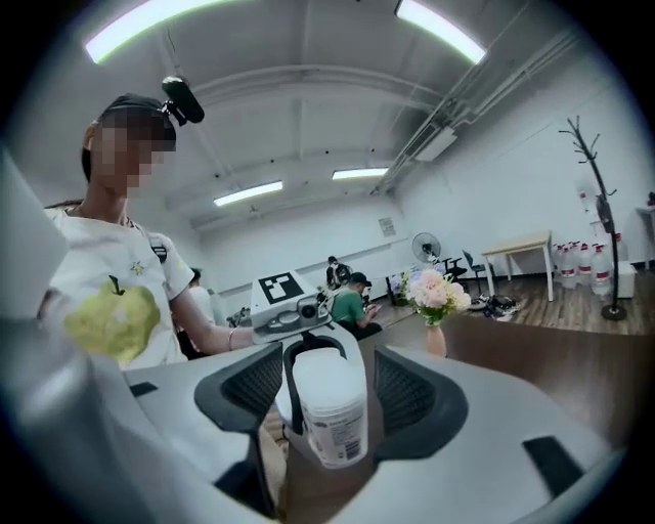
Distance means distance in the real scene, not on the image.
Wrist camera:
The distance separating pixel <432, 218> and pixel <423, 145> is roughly 1.7 m.
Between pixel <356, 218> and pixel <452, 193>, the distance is 2.3 m.
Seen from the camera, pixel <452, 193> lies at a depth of 2.4 m.
